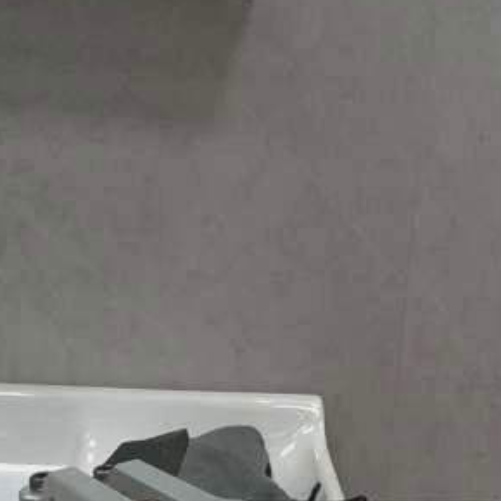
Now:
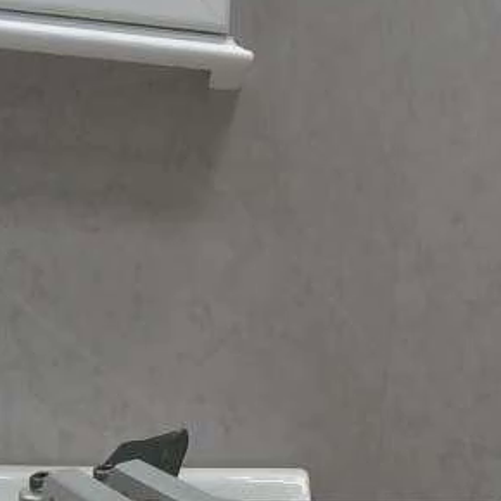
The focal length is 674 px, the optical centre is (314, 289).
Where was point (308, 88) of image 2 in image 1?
out of view
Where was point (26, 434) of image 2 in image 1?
[34, 353]
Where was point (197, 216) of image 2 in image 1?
[210, 128]
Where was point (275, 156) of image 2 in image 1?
[292, 65]
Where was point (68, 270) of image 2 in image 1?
[76, 182]
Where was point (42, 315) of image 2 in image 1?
[49, 229]
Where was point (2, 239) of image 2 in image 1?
[8, 148]
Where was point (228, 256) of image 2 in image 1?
[242, 171]
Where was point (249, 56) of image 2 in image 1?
out of view
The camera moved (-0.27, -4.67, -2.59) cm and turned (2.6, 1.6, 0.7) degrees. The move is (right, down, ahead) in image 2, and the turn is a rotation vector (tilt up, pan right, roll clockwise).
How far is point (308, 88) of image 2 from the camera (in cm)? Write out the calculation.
Match in image 1: out of view, so can't triangulate
Depth ≈ 63.2 cm
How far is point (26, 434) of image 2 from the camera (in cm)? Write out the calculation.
Match in image 1: (34, 353)
Lens distortion: small
With the camera's turn undone = (34, 353) rotated by (-2.6, -1.6, -0.7) degrees = (11, 389)
Disparity in y = 389 - 434 = -45 px
Pixels from centre = 389 - 289 = 100 px
Depth = (focal length × move down - pixels from centre × move ahead) / disparity = (674 × (-4.67) - 100 × (-2.59)) / (-45) = (-3147.58 - (-259)) / (-45) = -2888.58 / (-45) = 64.2 cm
